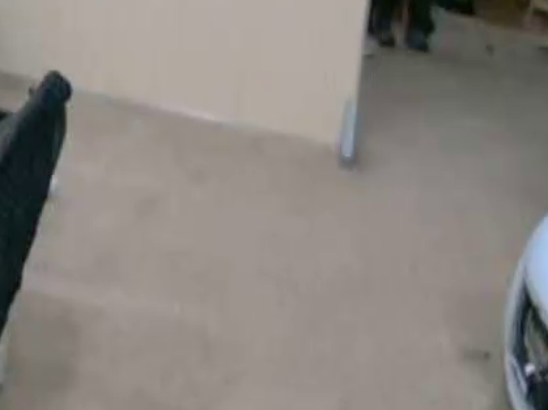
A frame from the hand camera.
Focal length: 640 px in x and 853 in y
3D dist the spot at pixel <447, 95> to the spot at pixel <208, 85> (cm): 110
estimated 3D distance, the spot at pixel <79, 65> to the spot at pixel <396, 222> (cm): 94
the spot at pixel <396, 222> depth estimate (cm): 145
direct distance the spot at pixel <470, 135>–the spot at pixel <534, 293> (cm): 125
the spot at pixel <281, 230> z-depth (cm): 134
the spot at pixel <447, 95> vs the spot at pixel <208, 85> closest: spot at pixel <208, 85>
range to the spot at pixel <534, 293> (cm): 90
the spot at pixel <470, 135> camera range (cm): 209
